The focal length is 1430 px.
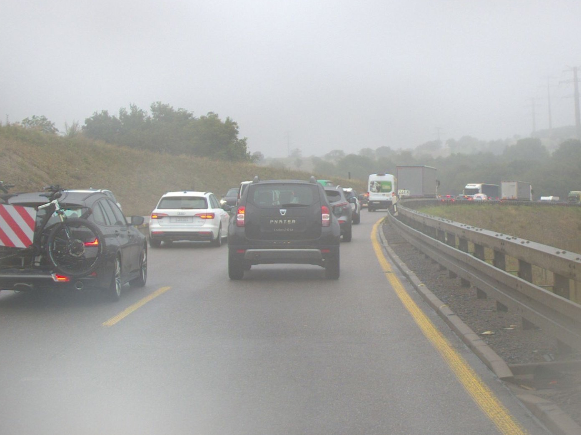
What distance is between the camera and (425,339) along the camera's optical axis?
14008 mm

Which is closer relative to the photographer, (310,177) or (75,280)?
(75,280)

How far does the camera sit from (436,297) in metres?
18.7

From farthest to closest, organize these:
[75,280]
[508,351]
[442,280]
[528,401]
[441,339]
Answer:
[442,280] > [75,280] > [441,339] > [508,351] > [528,401]

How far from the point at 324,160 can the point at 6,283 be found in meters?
6.77

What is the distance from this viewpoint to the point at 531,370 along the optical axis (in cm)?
1130

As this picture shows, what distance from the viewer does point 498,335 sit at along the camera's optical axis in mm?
13641

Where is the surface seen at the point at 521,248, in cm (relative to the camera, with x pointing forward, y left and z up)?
(1422, -231, -31)

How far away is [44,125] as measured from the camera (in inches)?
661

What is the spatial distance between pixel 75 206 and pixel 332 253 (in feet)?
19.8

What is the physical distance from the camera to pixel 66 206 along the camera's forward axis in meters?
16.8

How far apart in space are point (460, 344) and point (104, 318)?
5153 millimetres

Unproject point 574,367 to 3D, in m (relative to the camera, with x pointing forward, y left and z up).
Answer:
(11.38, -2.27, -1.19)

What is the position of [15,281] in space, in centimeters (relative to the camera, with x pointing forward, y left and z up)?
(1669, 320, -74)

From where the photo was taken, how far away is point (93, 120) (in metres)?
16.8

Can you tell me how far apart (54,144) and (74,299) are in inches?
71.5

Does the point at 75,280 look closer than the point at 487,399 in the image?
No

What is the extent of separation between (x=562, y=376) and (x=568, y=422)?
8.73 feet

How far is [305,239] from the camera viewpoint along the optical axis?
22.2 meters

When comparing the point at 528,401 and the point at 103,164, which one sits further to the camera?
the point at 103,164

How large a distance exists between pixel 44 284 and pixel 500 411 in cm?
820

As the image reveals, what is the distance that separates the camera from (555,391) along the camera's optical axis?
35.7 feet

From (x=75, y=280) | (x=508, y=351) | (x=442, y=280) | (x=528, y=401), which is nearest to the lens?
(x=528, y=401)
